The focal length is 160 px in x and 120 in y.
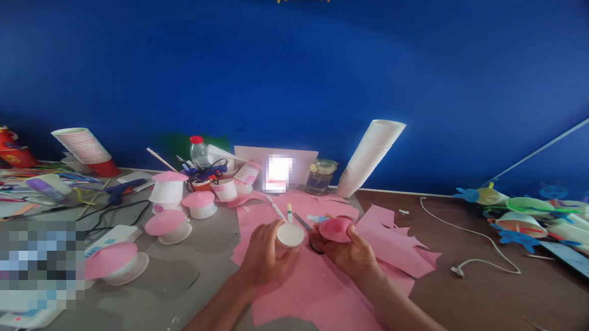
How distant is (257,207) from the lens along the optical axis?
0.459 metres

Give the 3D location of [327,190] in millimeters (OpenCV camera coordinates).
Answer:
(113, 118, 577)

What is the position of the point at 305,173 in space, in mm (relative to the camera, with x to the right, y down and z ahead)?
(32, 35, 527)

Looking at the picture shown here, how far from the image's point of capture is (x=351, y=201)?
0.547 meters

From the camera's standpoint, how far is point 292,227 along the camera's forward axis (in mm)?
309

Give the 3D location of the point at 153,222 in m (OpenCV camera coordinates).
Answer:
(-0.299, 0.161, 0.302)

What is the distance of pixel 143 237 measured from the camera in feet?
1.080

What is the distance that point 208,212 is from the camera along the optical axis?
0.406 meters

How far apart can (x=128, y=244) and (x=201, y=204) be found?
6.06 inches

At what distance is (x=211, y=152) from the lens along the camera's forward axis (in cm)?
42.8

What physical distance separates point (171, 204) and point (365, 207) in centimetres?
54.3

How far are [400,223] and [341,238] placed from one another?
0.255 meters

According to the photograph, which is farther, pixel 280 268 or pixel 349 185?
pixel 349 185

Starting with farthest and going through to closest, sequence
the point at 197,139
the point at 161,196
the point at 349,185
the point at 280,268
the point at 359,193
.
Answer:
the point at 359,193 > the point at 349,185 > the point at 197,139 > the point at 161,196 > the point at 280,268

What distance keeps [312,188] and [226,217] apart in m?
0.286

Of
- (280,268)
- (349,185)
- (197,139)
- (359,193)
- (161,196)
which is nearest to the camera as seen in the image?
(280,268)

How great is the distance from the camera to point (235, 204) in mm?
450

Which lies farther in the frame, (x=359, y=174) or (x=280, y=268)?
(x=359, y=174)

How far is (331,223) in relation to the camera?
0.331 m

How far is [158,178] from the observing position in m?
0.327

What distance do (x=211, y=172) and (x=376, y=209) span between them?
0.508 meters

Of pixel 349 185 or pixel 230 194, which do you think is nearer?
pixel 230 194

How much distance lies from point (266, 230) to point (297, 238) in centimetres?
6.2
